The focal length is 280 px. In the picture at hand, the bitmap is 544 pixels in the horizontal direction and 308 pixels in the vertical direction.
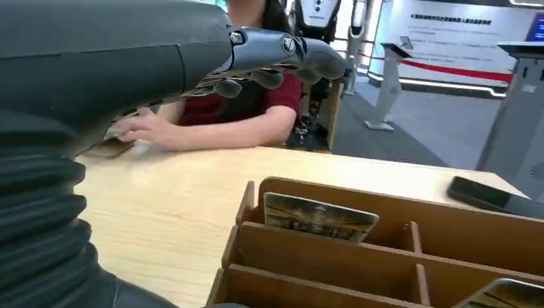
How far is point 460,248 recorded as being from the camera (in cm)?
16.7

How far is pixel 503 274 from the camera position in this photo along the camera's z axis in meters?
0.14

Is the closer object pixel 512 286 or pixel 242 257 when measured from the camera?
pixel 512 286

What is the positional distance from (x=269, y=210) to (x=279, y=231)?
19mm

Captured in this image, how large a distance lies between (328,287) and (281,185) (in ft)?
0.22

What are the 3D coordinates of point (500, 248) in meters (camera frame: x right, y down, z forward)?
(0.133, 0.055, 0.162)

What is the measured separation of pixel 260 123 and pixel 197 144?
0.452 feet

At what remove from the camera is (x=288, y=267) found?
169mm

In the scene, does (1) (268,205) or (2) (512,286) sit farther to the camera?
(1) (268,205)

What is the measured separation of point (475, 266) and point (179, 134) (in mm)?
479

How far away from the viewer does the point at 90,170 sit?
0.45 meters

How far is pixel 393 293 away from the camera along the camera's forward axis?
0.16m

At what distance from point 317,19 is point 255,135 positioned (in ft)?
4.66

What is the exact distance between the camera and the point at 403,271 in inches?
5.92

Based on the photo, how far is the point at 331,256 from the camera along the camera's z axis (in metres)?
0.16

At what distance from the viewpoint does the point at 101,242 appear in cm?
29.7

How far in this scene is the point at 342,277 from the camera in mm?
162

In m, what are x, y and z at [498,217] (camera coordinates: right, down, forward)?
(0.128, 0.036, 0.156)

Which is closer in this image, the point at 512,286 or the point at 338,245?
the point at 512,286

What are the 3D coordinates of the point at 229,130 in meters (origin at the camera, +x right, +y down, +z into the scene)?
(-0.093, -0.050, 0.553)

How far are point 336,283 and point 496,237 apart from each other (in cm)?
9.8
